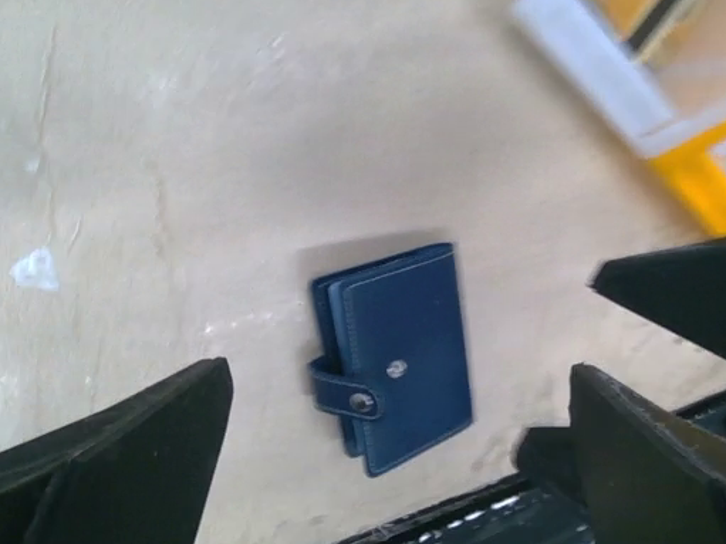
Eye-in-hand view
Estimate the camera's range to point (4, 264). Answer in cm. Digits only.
25.8
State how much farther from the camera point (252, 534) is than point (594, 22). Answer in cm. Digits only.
4.4
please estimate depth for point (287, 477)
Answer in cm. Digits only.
32.4
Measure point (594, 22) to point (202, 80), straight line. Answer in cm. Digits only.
18.2
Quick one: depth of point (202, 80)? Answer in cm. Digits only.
26.8
